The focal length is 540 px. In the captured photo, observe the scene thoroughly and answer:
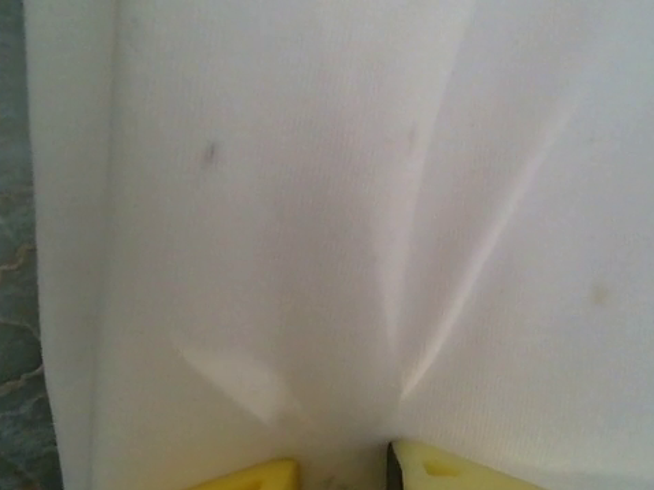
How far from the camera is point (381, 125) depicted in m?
0.093

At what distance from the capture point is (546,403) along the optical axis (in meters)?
0.096

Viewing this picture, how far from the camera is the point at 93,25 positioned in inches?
3.26

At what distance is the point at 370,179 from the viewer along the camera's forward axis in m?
0.093

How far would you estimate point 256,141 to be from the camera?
0.089 m

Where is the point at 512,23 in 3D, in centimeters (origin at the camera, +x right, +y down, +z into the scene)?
(3.3, -3.9, 9.6)

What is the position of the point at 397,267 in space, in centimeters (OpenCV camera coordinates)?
(1.2, 0.4, 9.4)

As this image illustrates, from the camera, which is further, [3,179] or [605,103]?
[605,103]

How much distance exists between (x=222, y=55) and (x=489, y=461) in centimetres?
8.4

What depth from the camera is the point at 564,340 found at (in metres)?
0.097

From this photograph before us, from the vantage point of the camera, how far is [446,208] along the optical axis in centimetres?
9.4

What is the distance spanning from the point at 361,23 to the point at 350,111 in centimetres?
1.5

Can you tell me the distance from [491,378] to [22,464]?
0.255ft

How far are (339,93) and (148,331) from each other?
0.050 meters

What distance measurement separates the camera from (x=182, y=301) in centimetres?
8.7

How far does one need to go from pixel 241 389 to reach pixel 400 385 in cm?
2.7

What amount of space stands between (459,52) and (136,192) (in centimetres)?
5.9

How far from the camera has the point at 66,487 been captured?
0.084 m

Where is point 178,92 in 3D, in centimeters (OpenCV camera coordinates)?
(-2.3, -2.4, 8.6)
